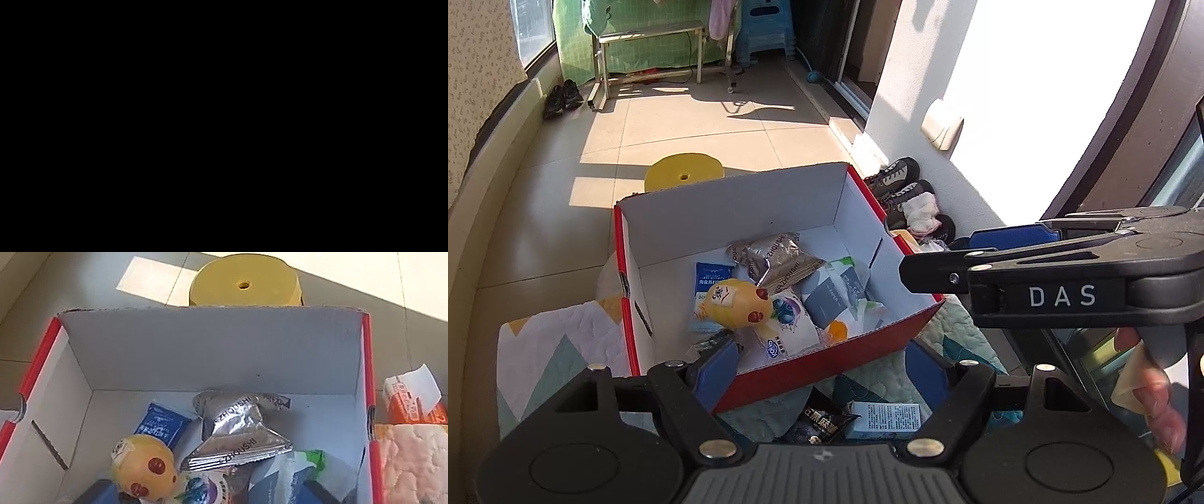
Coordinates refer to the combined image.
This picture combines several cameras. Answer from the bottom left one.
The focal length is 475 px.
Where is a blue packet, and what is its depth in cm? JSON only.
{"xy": [164, 420], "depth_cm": 43.7}
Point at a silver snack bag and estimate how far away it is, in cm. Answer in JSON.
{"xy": [236, 432], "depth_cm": 38.3}
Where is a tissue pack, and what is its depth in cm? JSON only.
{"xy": [410, 400], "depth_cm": 78.5}
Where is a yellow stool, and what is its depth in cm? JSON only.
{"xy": [249, 282], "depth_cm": 87.5}
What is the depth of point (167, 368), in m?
0.450
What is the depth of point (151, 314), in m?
0.401
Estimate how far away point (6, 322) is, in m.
1.252
